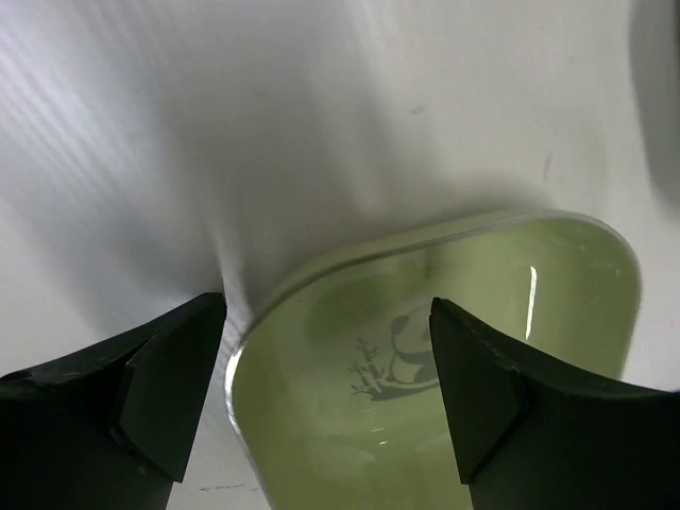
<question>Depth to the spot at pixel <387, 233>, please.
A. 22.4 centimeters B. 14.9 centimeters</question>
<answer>B</answer>
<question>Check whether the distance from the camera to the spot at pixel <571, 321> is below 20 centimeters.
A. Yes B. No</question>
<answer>A</answer>
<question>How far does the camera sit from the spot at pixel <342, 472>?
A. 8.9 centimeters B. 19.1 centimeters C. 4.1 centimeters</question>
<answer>B</answer>
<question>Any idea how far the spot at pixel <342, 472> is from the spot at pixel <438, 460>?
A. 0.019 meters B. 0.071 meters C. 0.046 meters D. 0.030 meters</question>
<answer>C</answer>
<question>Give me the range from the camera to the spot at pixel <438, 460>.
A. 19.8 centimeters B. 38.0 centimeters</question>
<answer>A</answer>
